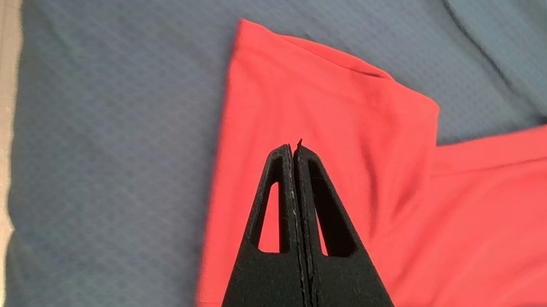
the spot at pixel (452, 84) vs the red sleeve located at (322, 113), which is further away The spot at pixel (452, 84) is the more distant one.
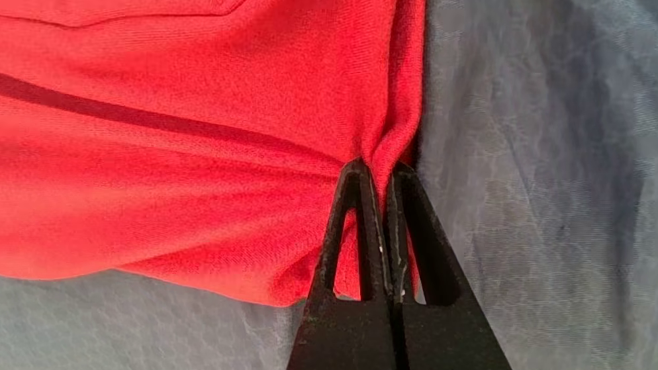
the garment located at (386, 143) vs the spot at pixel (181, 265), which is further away The spot at pixel (181, 265) is the more distant one.
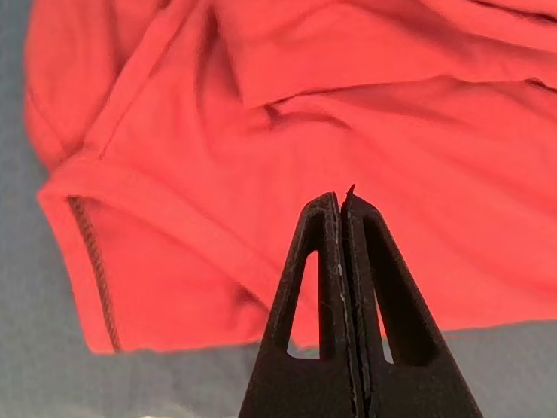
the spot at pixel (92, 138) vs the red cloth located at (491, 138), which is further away The red cloth located at (491, 138) is the more distant one.
